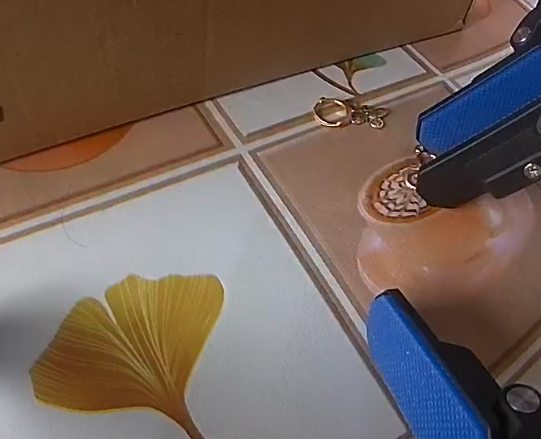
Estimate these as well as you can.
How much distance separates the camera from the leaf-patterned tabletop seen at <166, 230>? about 13.3 cm
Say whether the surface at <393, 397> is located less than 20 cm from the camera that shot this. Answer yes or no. yes
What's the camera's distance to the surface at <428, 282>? about 13.6 cm
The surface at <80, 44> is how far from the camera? about 11.7 cm
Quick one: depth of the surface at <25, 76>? about 11.5 cm
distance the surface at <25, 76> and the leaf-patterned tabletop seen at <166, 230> about 5.7 cm
